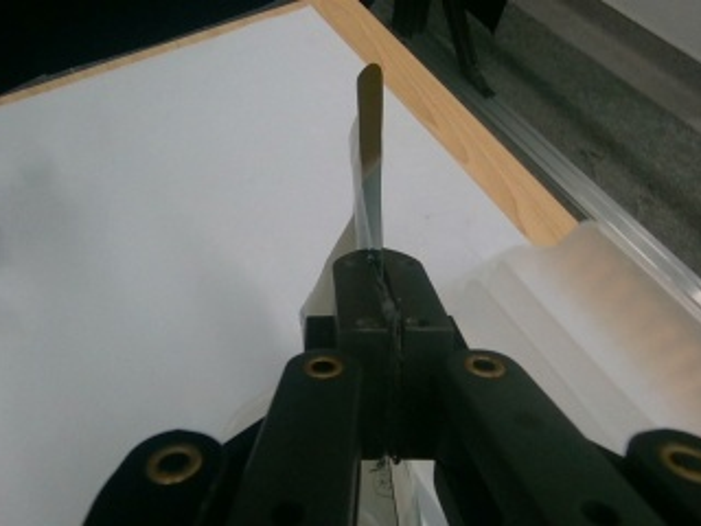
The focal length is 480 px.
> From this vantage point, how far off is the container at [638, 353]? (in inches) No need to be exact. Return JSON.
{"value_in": 10}
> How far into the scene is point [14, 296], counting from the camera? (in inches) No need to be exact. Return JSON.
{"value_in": 13}
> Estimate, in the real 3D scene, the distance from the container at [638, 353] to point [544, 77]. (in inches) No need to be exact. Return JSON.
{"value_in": 51}
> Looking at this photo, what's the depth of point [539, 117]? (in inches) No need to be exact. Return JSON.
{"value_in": 51}
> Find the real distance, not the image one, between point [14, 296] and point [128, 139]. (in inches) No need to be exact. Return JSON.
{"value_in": 6}
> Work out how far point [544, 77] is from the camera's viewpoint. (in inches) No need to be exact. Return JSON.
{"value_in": 54}
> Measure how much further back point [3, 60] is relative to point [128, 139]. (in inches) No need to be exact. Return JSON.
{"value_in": 24}
